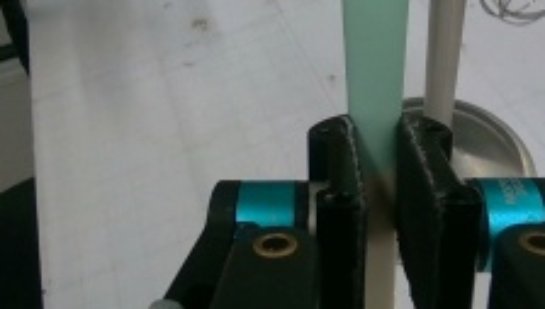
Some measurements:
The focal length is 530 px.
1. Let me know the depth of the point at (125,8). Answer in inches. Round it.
22
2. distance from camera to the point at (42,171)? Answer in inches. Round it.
18
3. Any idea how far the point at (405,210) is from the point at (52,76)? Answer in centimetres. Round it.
50
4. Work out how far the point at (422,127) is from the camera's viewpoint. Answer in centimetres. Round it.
9
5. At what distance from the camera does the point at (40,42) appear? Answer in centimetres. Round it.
55
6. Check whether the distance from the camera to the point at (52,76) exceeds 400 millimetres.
Yes.
